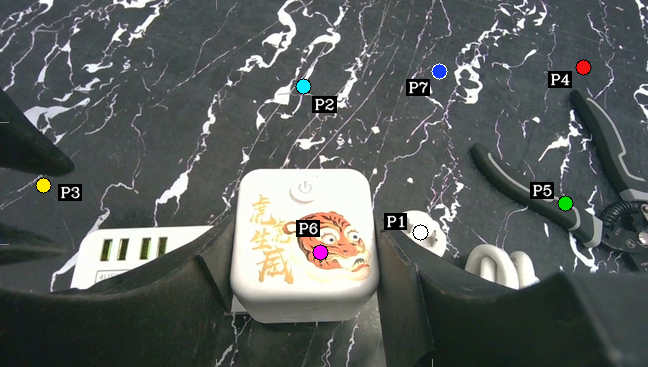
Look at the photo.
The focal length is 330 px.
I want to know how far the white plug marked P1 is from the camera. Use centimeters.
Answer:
Close to 19.1 cm.
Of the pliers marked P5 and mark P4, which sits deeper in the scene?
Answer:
Mark P4 is more distant.
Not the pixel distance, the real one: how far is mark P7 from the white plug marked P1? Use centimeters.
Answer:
Looks like 16.6 cm.
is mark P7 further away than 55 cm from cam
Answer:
nope
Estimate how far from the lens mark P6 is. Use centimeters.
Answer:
I'd estimate 12.3 cm.
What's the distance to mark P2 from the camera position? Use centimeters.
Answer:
Around 27.4 cm.
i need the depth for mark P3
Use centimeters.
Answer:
The camera is 23.0 cm from mark P3.
